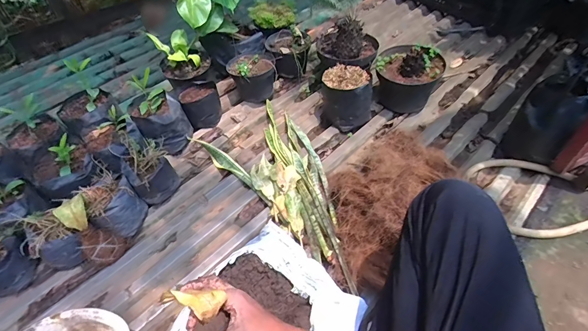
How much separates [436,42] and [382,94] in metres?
0.514

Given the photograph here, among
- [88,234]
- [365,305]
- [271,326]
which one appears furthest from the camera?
[88,234]

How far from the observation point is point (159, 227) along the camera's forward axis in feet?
2.976

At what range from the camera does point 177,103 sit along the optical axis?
104.6 centimetres

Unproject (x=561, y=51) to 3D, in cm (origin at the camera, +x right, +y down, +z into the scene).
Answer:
(106.1, -45.0, 133.6)

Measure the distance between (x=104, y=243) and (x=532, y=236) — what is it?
1.015 m

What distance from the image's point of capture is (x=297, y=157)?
3.223ft

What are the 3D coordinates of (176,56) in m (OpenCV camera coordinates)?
(-0.378, -0.349, 1.082)

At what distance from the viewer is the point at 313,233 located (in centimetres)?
83.3

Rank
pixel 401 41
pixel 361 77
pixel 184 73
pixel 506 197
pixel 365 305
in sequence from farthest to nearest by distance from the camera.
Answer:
pixel 401 41 > pixel 184 73 > pixel 361 77 > pixel 506 197 > pixel 365 305

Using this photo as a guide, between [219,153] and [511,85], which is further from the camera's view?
[511,85]

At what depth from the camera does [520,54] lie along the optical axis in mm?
1346

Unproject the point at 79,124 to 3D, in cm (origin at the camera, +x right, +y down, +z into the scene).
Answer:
(-60.8, -11.6, 95.7)

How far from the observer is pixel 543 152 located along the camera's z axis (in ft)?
3.198

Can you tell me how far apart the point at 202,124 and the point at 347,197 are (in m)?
0.568

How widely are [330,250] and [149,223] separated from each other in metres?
0.495

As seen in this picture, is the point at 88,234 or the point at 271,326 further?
the point at 88,234

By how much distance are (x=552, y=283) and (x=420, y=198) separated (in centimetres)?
51.5

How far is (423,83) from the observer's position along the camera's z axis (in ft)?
3.375

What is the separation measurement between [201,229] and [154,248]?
0.411ft

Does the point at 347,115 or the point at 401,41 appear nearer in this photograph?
the point at 347,115

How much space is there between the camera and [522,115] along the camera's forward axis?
2.960ft

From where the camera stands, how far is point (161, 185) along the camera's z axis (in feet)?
2.894
